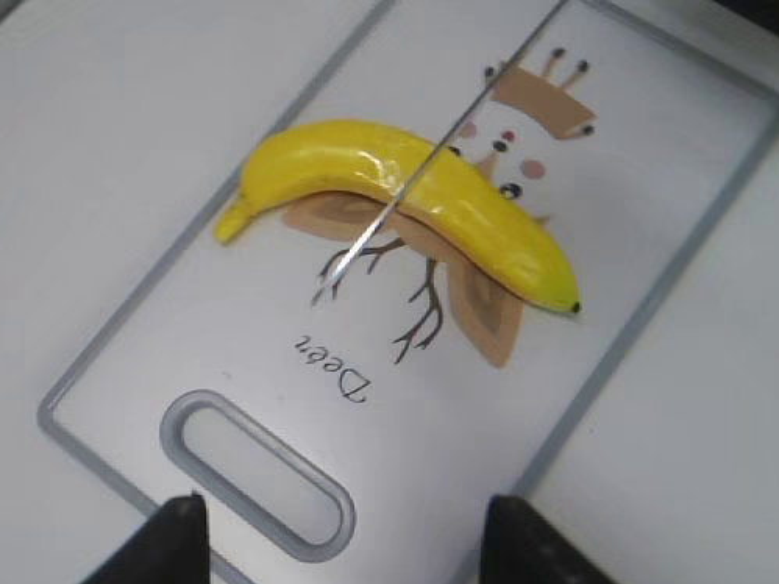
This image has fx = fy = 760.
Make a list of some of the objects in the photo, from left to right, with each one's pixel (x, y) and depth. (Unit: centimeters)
1. thin metal rod: [336, 275]; 39.7 cm
2. yellow banana: [370, 160]; 37.6 cm

